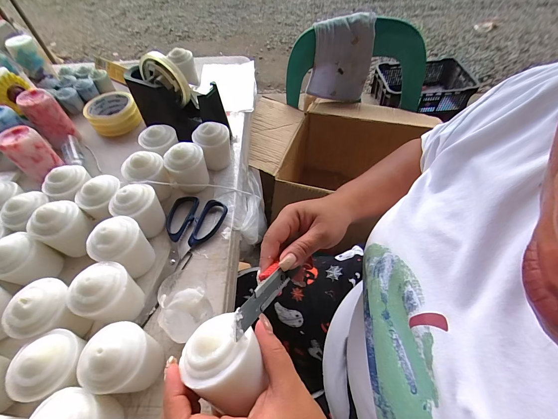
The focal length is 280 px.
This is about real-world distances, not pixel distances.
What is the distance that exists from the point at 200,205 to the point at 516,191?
361 millimetres

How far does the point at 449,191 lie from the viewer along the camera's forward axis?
0.25 metres

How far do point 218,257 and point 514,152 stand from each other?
12.63 inches

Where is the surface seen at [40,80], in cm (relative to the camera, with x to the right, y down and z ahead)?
(-50.9, -27.6, 59.3)

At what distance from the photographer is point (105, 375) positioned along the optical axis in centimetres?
23.2

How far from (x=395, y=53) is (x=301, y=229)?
2.115ft

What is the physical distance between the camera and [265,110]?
28.27 inches

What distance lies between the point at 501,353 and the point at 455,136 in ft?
0.65

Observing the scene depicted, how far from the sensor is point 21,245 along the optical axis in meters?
0.33

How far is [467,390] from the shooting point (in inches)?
6.64

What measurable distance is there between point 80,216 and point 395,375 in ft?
1.27

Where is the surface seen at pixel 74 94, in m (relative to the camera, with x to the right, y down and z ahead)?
(-0.417, -0.235, 0.567)

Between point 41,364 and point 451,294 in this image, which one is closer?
point 451,294

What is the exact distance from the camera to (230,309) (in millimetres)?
344

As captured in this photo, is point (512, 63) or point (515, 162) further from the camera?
point (512, 63)

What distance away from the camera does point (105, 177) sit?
0.38 meters

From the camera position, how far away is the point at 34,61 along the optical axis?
570 mm

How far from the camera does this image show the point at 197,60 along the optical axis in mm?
669

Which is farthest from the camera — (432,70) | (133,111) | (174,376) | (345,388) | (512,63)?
(512,63)

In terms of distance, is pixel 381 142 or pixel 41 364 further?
pixel 381 142

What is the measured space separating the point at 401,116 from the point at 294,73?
32.1cm

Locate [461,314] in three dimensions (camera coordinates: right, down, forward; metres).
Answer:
(0.128, 0.073, 0.195)

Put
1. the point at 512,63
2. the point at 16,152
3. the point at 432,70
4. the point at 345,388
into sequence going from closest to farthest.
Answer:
the point at 345,388
the point at 16,152
the point at 432,70
the point at 512,63
